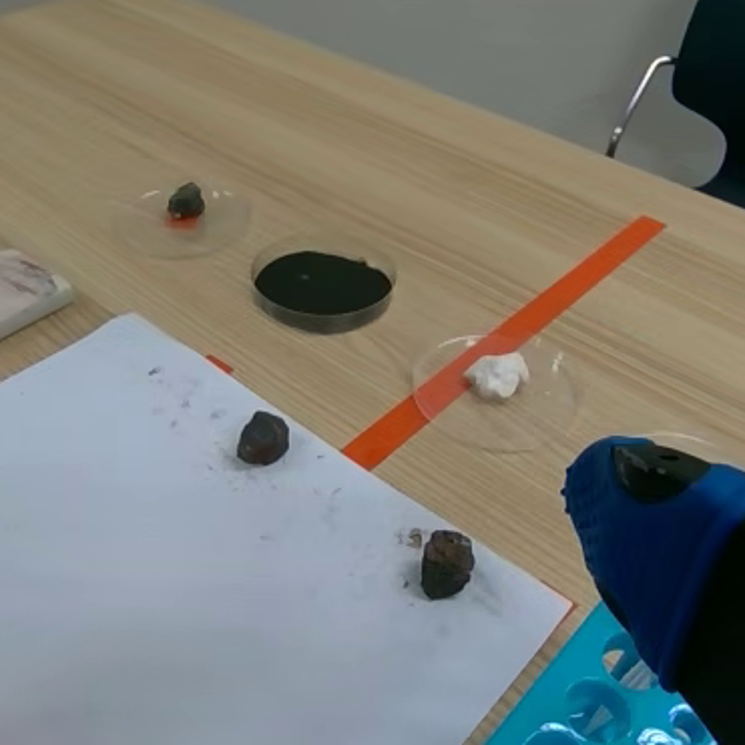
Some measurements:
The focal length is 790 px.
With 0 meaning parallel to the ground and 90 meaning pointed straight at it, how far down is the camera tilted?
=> 42 deg
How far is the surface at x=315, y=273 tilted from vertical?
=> 87 deg
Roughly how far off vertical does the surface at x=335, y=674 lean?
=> 90 deg
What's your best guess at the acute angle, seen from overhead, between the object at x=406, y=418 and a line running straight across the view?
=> 49 deg
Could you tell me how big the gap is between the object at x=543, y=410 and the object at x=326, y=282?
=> 3.8 centimeters
